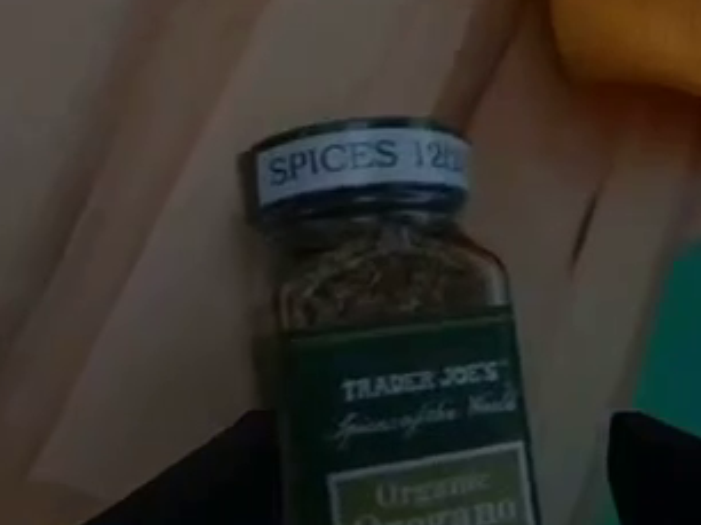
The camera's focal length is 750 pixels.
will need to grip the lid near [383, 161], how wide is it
About 1.4 centimeters across.
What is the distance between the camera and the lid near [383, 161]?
About 12.4 centimeters.
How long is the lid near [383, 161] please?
3.9 centimeters.
